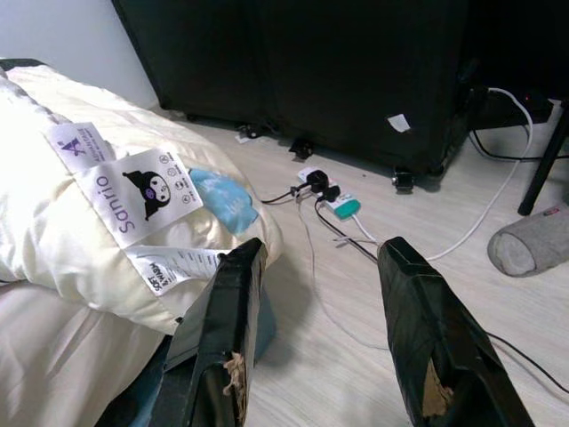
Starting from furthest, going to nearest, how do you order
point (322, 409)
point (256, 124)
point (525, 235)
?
point (256, 124) > point (525, 235) > point (322, 409)

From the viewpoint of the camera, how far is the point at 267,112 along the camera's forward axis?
958 millimetres

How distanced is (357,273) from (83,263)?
0.590 meters

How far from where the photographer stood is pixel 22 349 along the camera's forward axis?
0.272m

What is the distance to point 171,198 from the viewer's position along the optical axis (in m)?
0.282

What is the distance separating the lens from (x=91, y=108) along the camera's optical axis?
1.305ft

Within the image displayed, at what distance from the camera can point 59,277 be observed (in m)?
0.234

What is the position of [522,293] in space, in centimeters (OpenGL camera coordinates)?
(43.7, -15.5, -65.6)

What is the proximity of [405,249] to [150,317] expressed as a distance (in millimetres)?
232

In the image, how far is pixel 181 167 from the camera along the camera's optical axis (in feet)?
0.968

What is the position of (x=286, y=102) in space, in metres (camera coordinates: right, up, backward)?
(0.004, 0.263, -0.891)

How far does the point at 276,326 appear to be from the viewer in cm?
68.5

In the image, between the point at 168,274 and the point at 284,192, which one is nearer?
the point at 168,274

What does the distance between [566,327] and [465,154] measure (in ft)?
1.527

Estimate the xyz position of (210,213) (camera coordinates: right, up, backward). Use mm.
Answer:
(-67, -5, -322)

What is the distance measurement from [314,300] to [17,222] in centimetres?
57.4

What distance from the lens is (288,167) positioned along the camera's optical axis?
3.261ft

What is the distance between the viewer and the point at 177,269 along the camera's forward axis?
0.273 metres

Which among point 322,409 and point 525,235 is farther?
point 525,235

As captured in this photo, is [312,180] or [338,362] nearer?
[338,362]

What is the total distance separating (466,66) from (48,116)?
645mm

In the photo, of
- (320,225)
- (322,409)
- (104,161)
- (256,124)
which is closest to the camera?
(104,161)

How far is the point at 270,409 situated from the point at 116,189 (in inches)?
19.37
